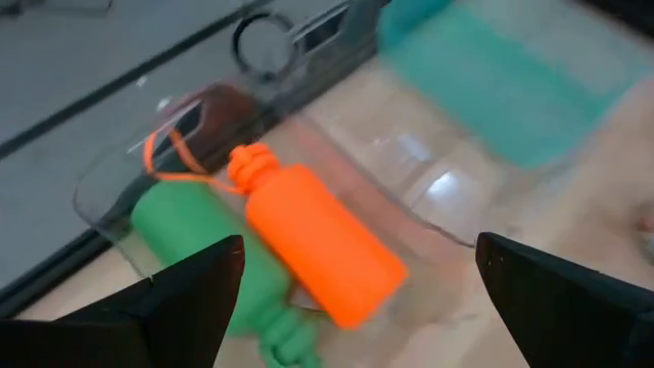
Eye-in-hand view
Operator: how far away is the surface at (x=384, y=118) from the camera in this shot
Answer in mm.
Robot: About 403 millimetres.
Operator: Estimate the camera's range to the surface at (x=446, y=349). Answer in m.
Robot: About 0.302 metres.
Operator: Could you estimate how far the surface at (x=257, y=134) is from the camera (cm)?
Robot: About 37.9 centimetres.
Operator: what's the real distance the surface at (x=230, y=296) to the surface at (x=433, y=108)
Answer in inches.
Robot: About 14.8 inches.
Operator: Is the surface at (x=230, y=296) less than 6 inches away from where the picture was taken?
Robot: Yes.
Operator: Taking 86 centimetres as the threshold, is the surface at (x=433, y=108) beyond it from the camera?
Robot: No.
